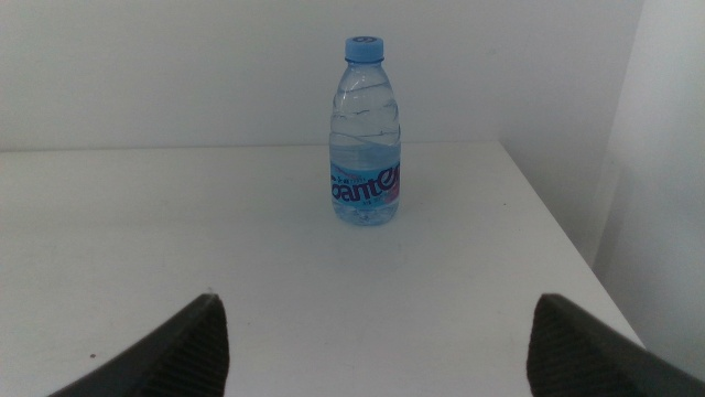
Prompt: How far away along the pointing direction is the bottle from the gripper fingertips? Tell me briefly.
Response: About 31.0 cm.

